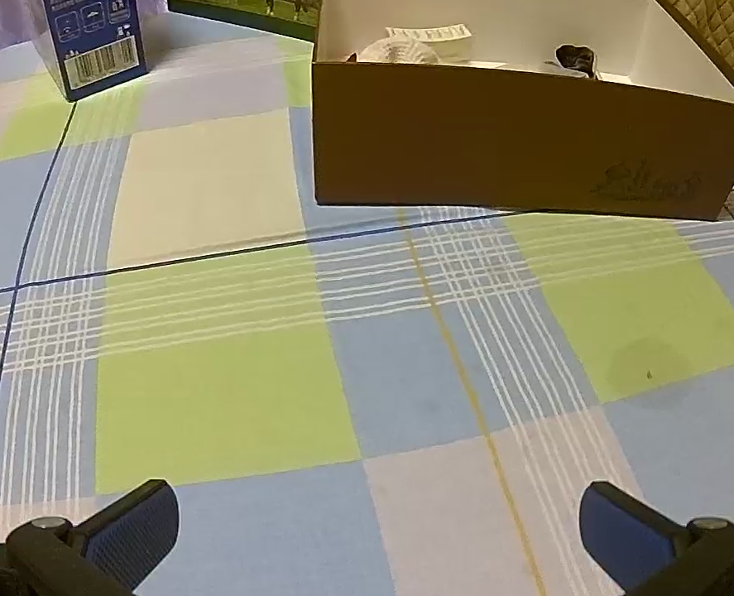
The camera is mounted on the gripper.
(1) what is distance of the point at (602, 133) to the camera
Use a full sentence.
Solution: The image puts the point at (602, 133) at a depth of 405mm.
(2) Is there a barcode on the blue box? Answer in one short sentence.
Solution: Yes, the blue box has a barcode on it.
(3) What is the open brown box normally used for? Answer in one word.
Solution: Storage
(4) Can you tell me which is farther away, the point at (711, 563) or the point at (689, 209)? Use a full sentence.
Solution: Of the pair the point at (711, 563) and the point at (689, 209), the one farther out is the point at (689, 209).
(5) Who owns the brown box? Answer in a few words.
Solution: Can't tell from the photo.
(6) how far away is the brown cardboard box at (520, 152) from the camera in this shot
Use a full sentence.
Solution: Measured from the camera, the brown cardboard box at (520, 152) is 419mm away.
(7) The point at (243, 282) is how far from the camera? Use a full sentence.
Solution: The camera is separated from the point at (243, 282) by 405mm.
